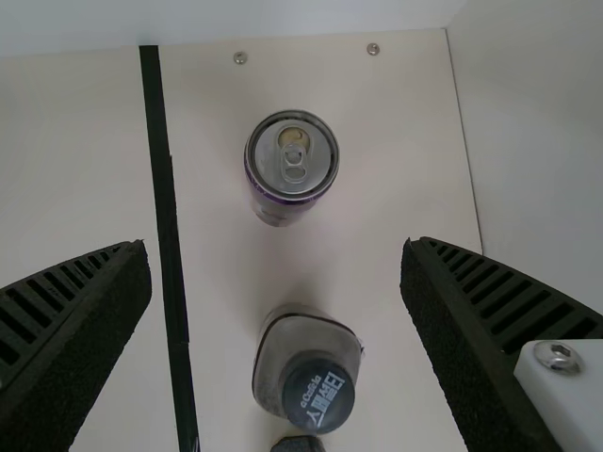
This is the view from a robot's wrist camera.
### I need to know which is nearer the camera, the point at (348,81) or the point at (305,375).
The point at (305,375), by the look of it.

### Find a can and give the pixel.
(293,160)

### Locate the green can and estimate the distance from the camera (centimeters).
There isn't a green can in this view.

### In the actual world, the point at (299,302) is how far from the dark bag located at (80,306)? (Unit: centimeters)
I don't see the dark bag anywhere in the frame.

